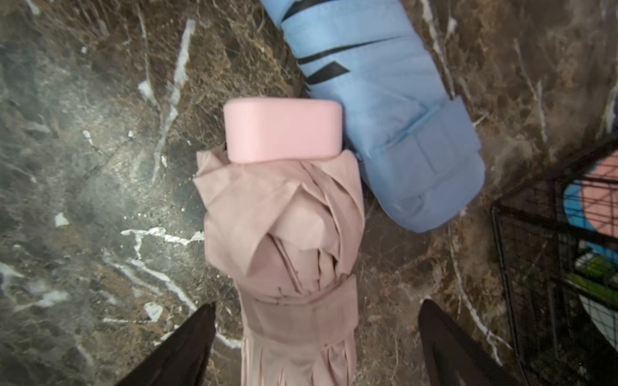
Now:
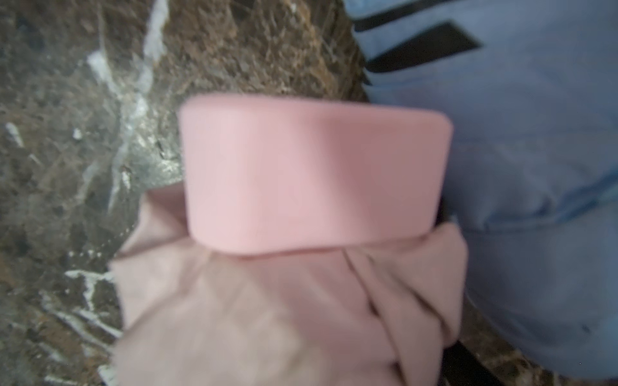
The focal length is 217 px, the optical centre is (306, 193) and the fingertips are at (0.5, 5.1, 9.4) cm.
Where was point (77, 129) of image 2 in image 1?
[131, 131]
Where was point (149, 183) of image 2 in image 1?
[178, 161]
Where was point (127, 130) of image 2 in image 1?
[164, 128]
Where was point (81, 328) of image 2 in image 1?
[132, 274]
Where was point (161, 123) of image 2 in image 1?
[186, 122]
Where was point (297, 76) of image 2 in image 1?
[269, 88]
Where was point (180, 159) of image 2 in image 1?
[199, 143]
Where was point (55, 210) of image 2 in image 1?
[114, 187]
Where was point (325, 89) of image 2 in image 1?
[286, 94]
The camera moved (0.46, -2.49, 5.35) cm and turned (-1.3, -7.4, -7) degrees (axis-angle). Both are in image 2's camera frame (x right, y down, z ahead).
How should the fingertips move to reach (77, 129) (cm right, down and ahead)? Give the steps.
Match in image 1: (131, 131)
Lens distortion: small
Corrected for the turn = (131, 131) rotated by (1.3, 7.4, 7) degrees = (180, 114)
Disparity in x = 180 - 77 = 103 px
Pixels from centre = 180 - 306 = -126 px
Depth = (focal length * move right - pixels from centre * move ahead) / disparity = (217 * 0.46 - (-126) * 5.35) / 103 = (99.82 - (-674.1)) / 103 = 773.92 / 103 = 7.5 cm
Right of the camera = (x - centre x) * depth / focal length = (77 - 306) * 7.5 / 217 = -7.9 cm
Down from the camera = (y - centre y) * depth / focal length = (129 - 193) * 7.5 / 217 = -2.2 cm
From the fingertips = (right, down, depth) - fingertips = (-7.9, -2.2, 7.5) - (0.5, 5.1, 9.4) = (-8.4, -7.3, -1.9) cm
Between the fingers? no
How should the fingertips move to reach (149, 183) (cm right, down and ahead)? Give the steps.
Match in image 1: (178, 161)
Lens distortion: small
Corrected for the turn = (178, 161) rotated by (1.3, 7.4, 7) degrees = (218, 145)
Disparity in x = 218 - 149 = 69 px
Pixels from centre = 218 - 306 = -88 px
Depth = (focal length * move right - pixels from centre * move ahead) / disparity = (217 * 0.46 - (-88) * 5.35) / 69 = (99.82 - (-470.8)) / 69 = 570.62 / 69 = 8.3 cm
Right of the camera = (x - centre x) * depth / focal length = (149 - 306) * 8.3 / 217 = -6.0 cm
Down from the camera = (y - centre y) * depth / focal length = (183 - 193) * 8.3 / 217 = -0.4 cm
From the fingertips = (right, down, depth) - fingertips = (-6.0, -0.4, 8.3) - (0.5, 5.1, 9.4) = (-6.5, -5.5, -1.1) cm
Between the fingers? no
